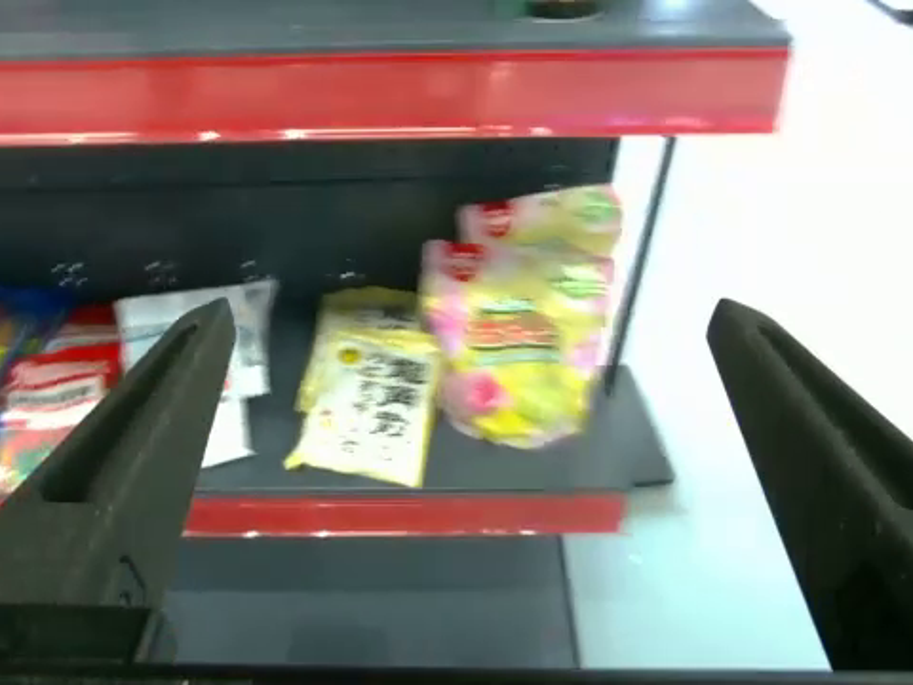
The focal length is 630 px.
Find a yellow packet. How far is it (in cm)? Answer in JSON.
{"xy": [366, 438], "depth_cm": 63.4}
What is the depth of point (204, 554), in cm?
100.2
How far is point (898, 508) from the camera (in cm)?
7.8
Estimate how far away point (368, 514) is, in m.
0.62
